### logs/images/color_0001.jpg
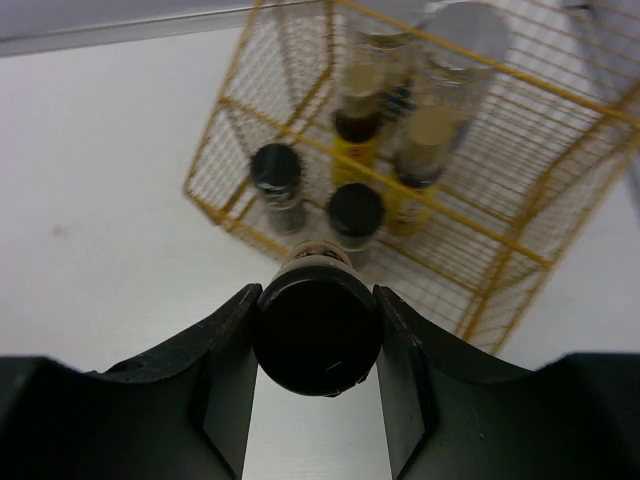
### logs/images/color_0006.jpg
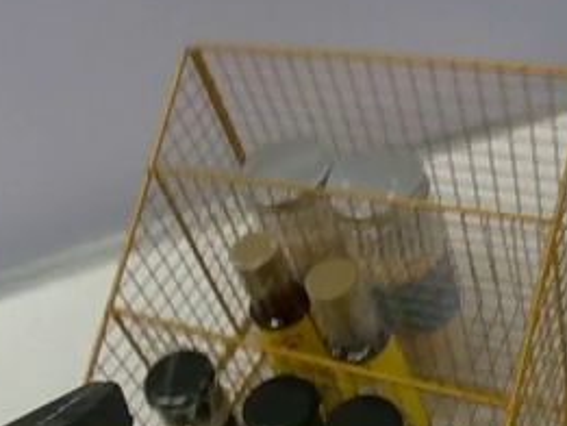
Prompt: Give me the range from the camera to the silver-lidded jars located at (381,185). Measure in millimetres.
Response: 469

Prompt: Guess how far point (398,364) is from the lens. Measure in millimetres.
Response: 464

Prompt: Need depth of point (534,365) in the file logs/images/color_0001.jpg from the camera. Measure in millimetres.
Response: 361

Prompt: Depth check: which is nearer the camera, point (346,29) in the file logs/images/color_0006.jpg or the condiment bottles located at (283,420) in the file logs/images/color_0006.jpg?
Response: condiment bottles located at (283,420) in the file logs/images/color_0006.jpg

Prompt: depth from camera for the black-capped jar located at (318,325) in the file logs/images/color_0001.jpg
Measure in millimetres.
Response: 119

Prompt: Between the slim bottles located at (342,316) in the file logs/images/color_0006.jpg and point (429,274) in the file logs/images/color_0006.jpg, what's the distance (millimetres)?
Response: 85

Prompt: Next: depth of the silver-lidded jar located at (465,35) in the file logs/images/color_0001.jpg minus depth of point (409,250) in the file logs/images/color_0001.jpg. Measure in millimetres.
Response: -144

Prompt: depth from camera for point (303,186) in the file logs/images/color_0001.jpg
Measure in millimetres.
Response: 300

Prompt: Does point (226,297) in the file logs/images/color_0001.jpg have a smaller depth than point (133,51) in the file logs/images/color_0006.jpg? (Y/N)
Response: Y.

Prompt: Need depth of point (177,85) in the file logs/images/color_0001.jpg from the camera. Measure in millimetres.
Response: 484

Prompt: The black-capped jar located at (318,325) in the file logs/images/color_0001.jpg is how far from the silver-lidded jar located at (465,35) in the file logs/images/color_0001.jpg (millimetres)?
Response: 228

